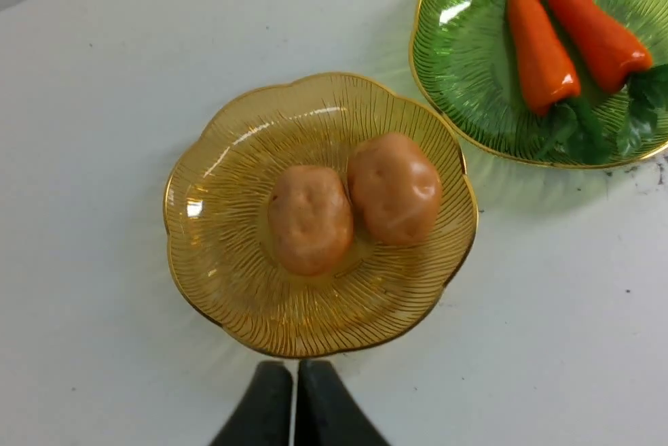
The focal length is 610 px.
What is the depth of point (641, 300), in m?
0.466
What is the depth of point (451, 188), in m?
0.487
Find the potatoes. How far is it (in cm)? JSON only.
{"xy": [309, 219], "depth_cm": 45.2}
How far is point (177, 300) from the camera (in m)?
0.518
